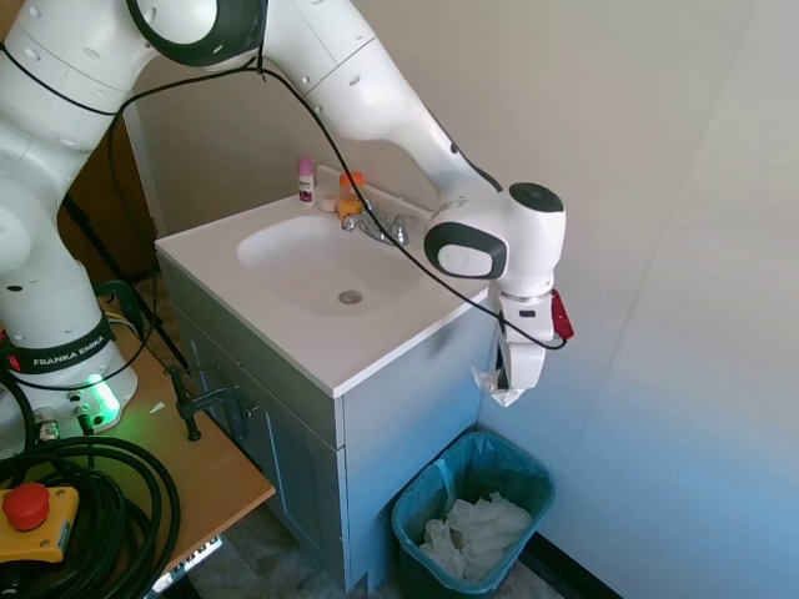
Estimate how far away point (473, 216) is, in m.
0.60
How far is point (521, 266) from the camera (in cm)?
61.6
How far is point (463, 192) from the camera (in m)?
0.66
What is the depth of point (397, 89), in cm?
53.3
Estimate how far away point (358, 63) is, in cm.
50.0
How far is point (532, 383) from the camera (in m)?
0.66
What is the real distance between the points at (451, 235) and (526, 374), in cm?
21.5
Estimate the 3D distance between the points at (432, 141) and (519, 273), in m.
0.21
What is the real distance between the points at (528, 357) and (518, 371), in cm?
2.5
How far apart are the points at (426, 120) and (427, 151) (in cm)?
4.3
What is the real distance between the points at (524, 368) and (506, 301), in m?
0.09
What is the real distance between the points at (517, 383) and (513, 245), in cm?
19.2
